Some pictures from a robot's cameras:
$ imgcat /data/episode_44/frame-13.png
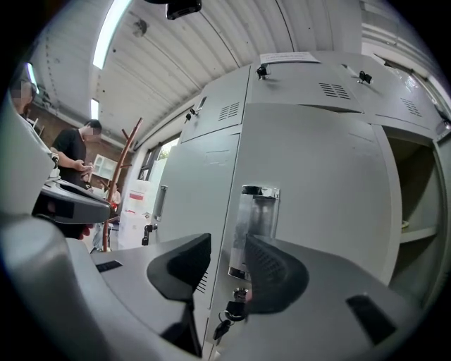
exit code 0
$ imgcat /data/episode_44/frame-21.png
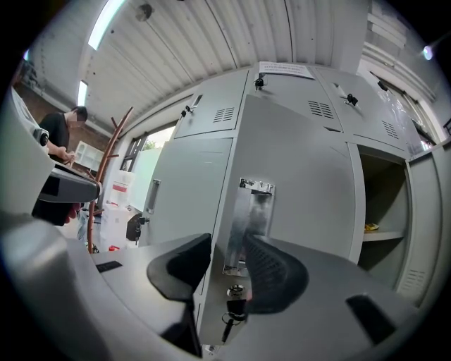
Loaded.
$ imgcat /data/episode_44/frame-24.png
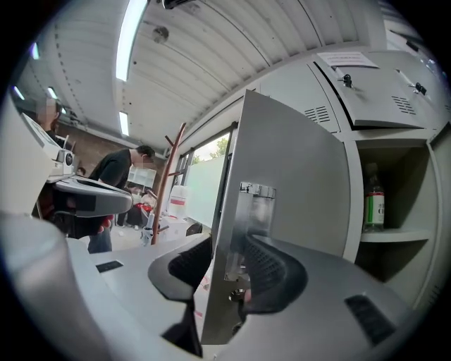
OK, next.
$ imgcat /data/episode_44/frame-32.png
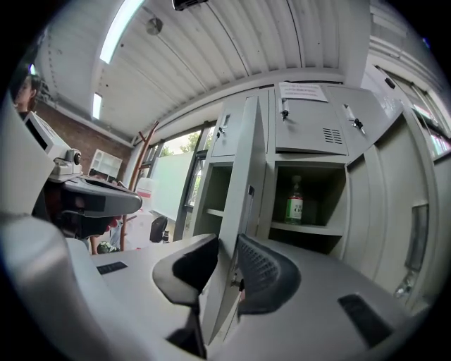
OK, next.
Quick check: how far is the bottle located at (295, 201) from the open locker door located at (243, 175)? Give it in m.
~0.37 m
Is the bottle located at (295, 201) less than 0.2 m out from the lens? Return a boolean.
false
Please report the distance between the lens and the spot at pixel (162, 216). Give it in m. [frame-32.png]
~1.86 m
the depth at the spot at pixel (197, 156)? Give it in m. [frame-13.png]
~0.29 m
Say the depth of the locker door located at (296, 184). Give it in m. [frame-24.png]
~0.12 m
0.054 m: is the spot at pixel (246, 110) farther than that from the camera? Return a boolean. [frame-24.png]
true
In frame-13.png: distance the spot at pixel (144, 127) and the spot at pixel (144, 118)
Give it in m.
~0.47 m
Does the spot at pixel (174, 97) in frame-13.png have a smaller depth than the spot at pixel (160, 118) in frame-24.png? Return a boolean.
true
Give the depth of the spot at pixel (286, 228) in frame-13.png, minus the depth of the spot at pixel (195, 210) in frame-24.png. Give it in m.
-2.13 m
